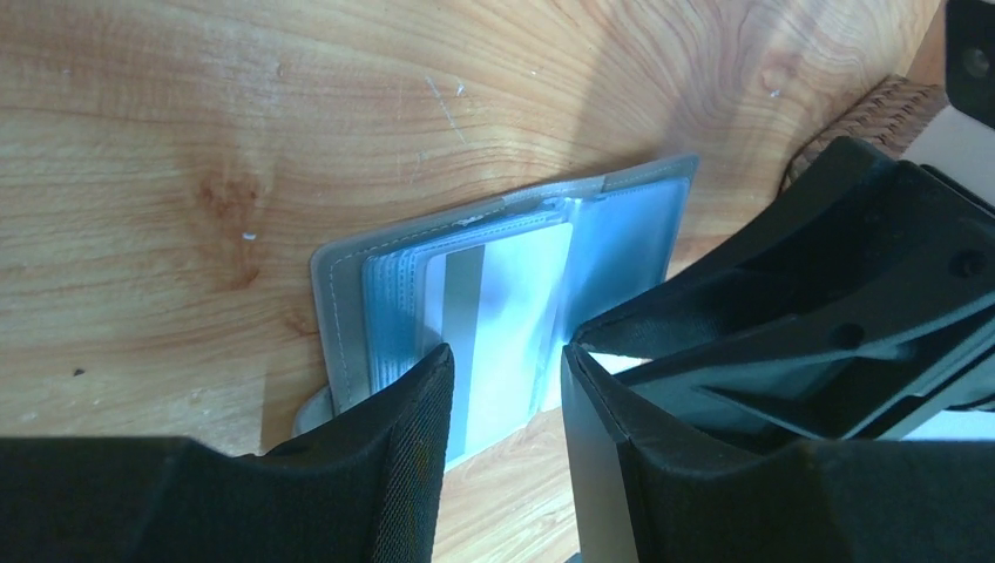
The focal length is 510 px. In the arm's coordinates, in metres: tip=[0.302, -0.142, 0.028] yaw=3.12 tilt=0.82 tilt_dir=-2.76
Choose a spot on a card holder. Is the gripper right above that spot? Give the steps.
Card holder: at (485, 276)
Spot straight below the gripper: (471, 326)
Offset right in the image ≈ 0.006 m
Offset up in the image ≈ 0.016 m
Image right, in the arm's axes = (cos(yaw), sin(yaw)) = (cos(3.12), sin(3.12)) = (-1.000, 0.022)
Image up, in the arm's axes = (-sin(yaw), cos(yaw)) = (-0.022, -1.000)
Move = offset right × image right + offset up × image up = 0.006 × (-1.000, 0.022) + 0.016 × (-0.022, -1.000) = (-0.006, -0.016) m
Target = tip + move = (0.302, -0.142) + (-0.006, -0.016) = (0.296, -0.158) m
Length of the move = √((-0.006)² + (-0.016)²) = 0.017 m
Lined up (within 0.02 m)? 0.017 < 0.02, so yes
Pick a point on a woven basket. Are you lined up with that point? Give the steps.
Woven basket: at (897, 110)
Spot straight below the gripper: (471, 326)
Offset right in the image ≈ 0.368 m
Offset up in the image ≈ 0.011 m
Image right, in the arm's axes = (cos(yaw), sin(yaw)) = (cos(3.12), sin(3.12)) = (-1.000, 0.022)
Image up, in the arm's axes = (-sin(yaw), cos(yaw)) = (-0.022, -1.000)
Move = offset right × image right + offset up × image up = 0.368 × (-1.000, 0.022) + 0.011 × (-0.022, -1.000) = (-0.368, -0.003) m
Target = tip + move = (0.302, -0.142) + (-0.368, -0.003) = (-0.066, -0.145) m
Length of the move = √((-0.368)² + (-0.003)²) = 0.368 m
Lined up (within 0.02 m)? 0.368 ≥ 0.02, so no
